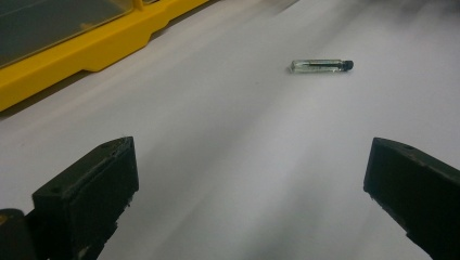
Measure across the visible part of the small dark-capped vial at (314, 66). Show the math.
Actual span ≈ 5.3 cm
Edge pixels: (291, 66), (353, 66)
Apparent span = 353 − 291 = 62 px
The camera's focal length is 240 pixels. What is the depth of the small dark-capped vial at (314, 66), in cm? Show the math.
Depth = focal length × actual span / apparent span = 240 × 5.3 / 62 = 20.5 cm
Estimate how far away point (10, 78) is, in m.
0.146
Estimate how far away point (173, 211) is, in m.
0.129
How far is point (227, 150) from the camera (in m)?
0.154
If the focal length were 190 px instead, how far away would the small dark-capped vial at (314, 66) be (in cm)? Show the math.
Depth = focal length × actual span / apparent span = 190 × 5.3 / 62 = 16.2 cm
